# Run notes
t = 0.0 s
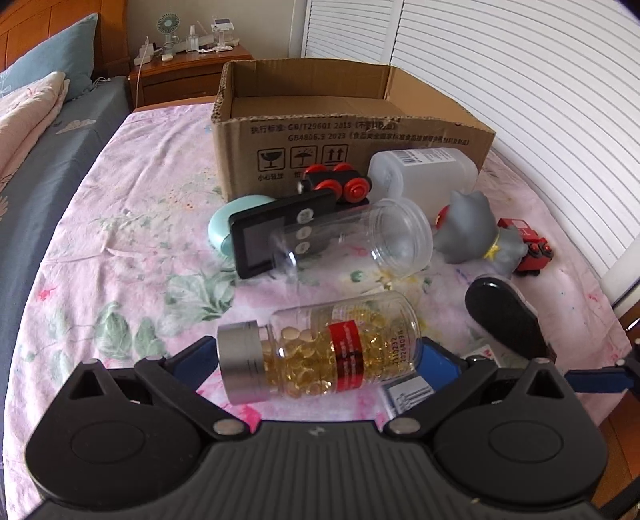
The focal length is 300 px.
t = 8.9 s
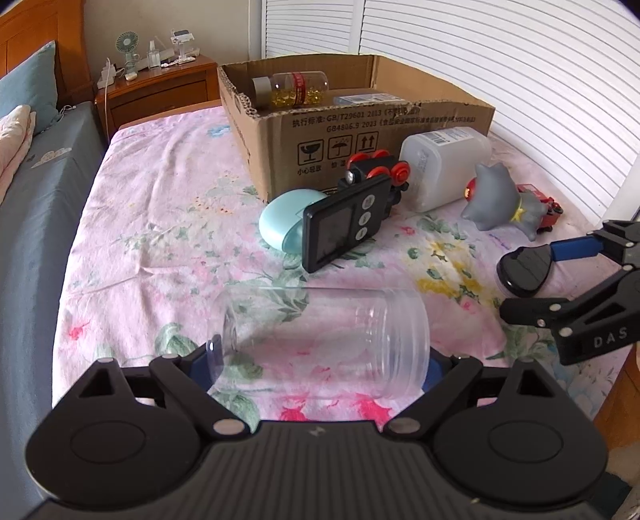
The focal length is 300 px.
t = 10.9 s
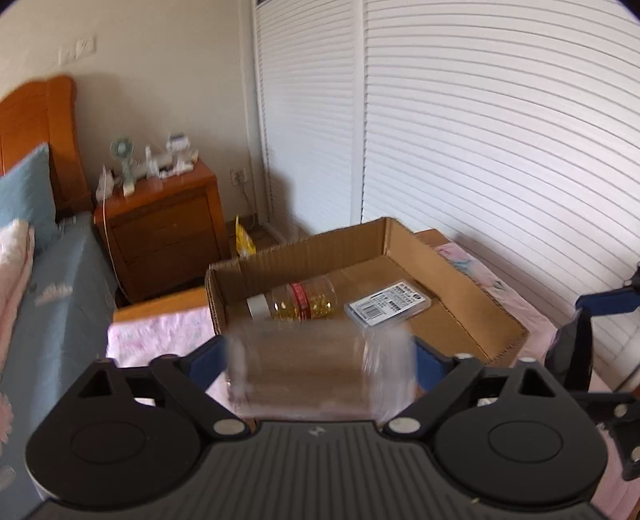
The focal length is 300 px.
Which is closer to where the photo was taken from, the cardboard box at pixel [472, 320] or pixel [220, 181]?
the cardboard box at pixel [472, 320]
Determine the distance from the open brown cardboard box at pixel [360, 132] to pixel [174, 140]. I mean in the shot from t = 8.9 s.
23.1 centimeters
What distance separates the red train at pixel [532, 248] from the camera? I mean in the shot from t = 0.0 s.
20.0 centimeters
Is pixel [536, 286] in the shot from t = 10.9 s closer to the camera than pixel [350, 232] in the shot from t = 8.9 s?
nope
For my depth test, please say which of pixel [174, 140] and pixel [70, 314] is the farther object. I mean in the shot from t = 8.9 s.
pixel [174, 140]
